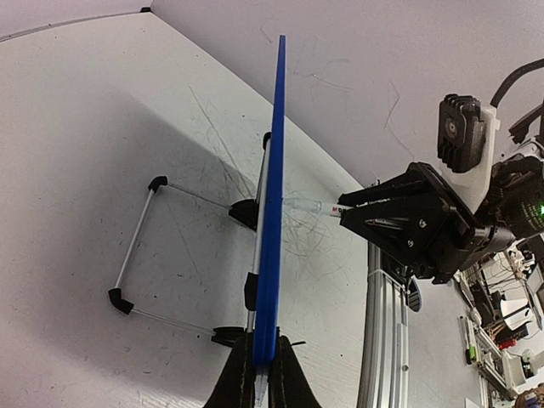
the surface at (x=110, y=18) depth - 45.7 cm
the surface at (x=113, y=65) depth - 38.3 cm
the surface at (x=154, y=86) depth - 41.7 cm
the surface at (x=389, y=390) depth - 32.7 cm
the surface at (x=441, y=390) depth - 41.2 cm
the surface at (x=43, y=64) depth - 29.5 cm
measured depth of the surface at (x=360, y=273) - 46.8 cm
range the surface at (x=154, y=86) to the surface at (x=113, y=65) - 7.8 cm
